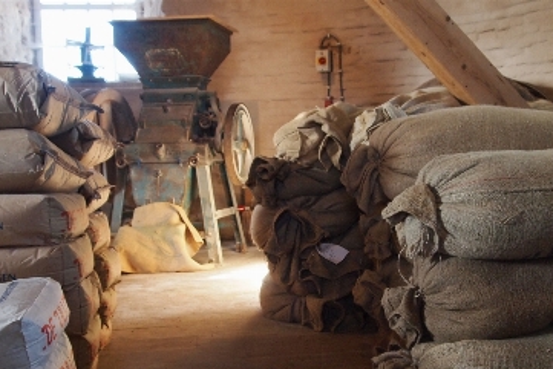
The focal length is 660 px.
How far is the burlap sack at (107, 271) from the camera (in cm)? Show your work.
Endpoints: (107, 246), (107, 289)
True size: about 17.3 cm
Size in the image = 289 - 246 = 43 px
Distance from the camera = focal length * true size / size in the image = 660 * 17.3 / 43 = 265.5 cm
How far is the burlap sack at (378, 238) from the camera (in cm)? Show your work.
Endpoints: (380, 218), (380, 263)
True size: about 16.2 cm
Size in the image = 263 - 218 = 45 px
Distance from the camera = focal length * true size / size in the image = 660 * 16.2 / 45 = 237.6 cm
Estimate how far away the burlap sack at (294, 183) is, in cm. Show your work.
Endpoints: (250, 169), (341, 186)
True size: about 37.8 cm
Size in the image = sqrt((341 - 250)^2 + (186 - 169)^2) = 93 px
Distance from the camera = focal length * true size / size in the image = 660 * 37.8 / 93 = 268.3 cm
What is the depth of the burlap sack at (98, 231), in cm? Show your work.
Endpoints: (93, 212), (104, 247)
True size: about 14.8 cm
Size in the image = sqrt((104 - 93)^2 + (247 - 212)^2) = 37 px
Distance from the camera = focal length * true size / size in the image = 660 * 14.8 / 37 = 264.0 cm
